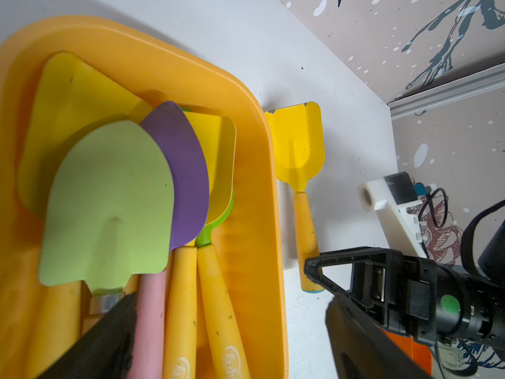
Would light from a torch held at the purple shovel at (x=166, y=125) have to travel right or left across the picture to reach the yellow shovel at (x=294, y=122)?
Right.
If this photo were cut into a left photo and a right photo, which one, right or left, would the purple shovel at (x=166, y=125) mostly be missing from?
Right.
